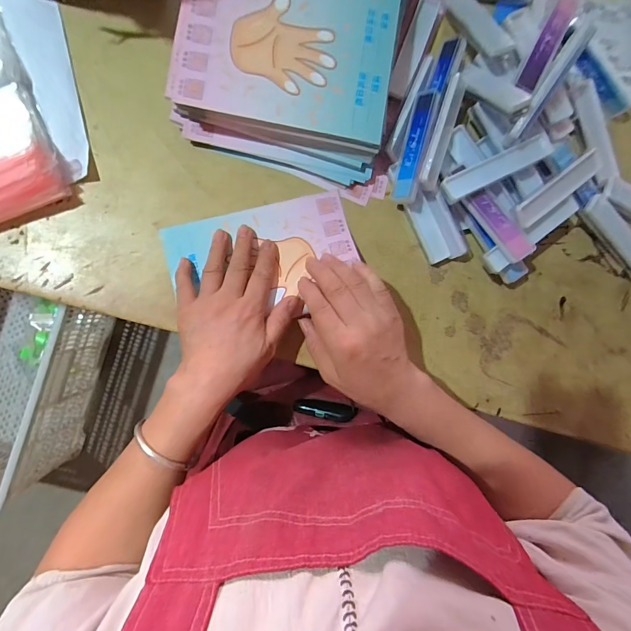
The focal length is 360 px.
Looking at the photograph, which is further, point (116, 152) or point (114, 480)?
point (116, 152)

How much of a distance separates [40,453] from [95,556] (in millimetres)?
796

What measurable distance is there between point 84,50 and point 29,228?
20.8 centimetres

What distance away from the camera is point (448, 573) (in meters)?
0.22

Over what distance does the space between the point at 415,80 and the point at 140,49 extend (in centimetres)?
31.6

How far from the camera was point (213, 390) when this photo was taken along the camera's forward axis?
13.25 inches

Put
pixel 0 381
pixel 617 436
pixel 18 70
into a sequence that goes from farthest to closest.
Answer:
1. pixel 0 381
2. pixel 617 436
3. pixel 18 70

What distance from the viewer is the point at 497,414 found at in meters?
0.44

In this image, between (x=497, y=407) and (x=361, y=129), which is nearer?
(x=361, y=129)

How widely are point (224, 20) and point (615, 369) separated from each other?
2.012 ft

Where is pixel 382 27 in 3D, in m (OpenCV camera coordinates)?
(0.070, -0.299, 0.370)

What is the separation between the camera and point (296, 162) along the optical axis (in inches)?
16.22

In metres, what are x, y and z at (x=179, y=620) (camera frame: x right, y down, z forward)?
(-0.076, 0.169, 0.198)

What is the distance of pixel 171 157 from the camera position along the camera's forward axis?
403mm

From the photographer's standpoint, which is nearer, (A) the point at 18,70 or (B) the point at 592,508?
(B) the point at 592,508

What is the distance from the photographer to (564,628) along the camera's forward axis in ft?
0.64

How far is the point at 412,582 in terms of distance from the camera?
20.1 cm

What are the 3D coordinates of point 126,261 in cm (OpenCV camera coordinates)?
(-21.1, -6.0, 39.8)

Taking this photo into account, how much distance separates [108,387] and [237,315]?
0.99 metres

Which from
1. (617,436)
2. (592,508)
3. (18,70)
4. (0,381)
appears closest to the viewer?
(592,508)

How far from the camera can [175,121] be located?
393 mm

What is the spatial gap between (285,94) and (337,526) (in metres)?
0.39

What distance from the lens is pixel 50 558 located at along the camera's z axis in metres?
0.32
